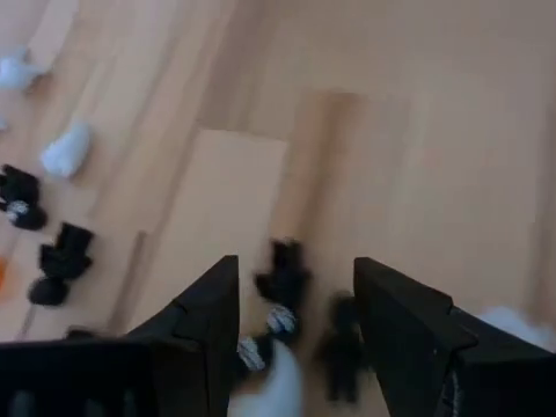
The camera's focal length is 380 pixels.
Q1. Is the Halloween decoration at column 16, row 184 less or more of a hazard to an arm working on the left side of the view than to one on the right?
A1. more

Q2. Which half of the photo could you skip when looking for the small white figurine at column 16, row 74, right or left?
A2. right

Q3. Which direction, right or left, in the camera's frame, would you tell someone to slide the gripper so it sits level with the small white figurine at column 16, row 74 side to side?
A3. left

